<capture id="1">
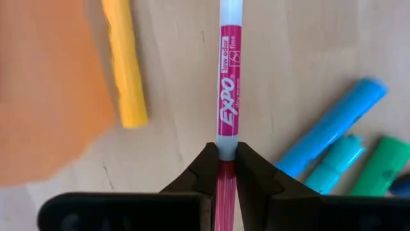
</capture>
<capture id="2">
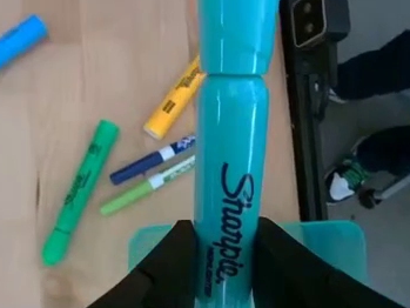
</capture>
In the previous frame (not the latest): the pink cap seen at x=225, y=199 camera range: 101 mm
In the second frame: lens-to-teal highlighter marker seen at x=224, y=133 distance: 84 mm
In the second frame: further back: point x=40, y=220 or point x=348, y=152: Point x=348, y=152
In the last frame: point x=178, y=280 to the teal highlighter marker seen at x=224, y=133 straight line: 33 mm
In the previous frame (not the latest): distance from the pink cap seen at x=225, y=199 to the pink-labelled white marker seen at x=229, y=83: 56 mm
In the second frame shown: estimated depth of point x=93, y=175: 296 mm
